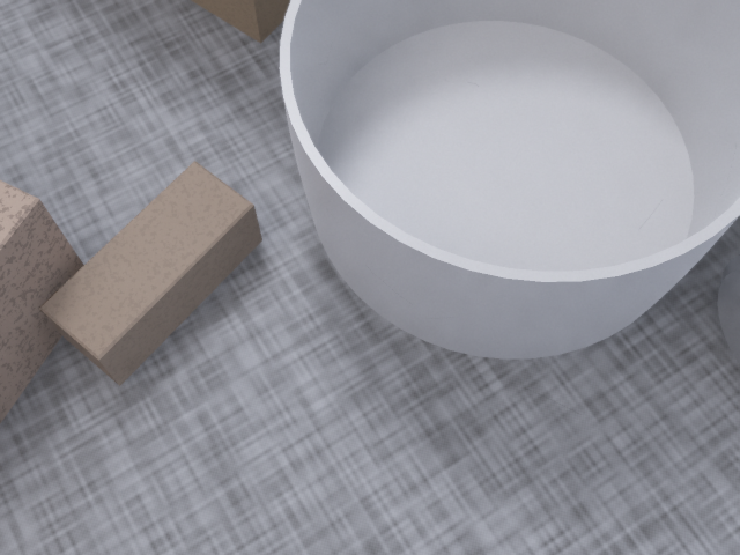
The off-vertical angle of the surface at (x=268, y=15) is 0 degrees.
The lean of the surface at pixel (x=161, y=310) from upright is 0 degrees.
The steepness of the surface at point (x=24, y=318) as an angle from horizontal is 90 degrees.
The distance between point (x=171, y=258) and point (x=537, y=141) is 0.141 m.
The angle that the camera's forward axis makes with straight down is 25 degrees.
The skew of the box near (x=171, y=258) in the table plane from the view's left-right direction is 51 degrees.
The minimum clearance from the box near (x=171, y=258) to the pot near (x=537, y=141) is 0.018 m.
